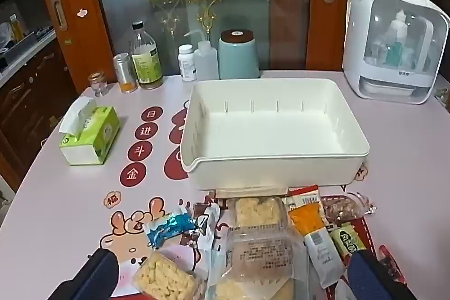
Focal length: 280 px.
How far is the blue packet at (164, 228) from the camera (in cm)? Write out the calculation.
True size ≈ 7.6 cm
Endpoints: (148, 238), (189, 215)
Apparent size = √((189 − 148)² + (238 − 215)²) = 47 px
Distance = focal length × true size / apparent size = 280 × 7.6 / 47 = 45.3 cm
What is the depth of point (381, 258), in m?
0.378
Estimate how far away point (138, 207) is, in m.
0.476
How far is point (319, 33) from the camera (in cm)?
71.9
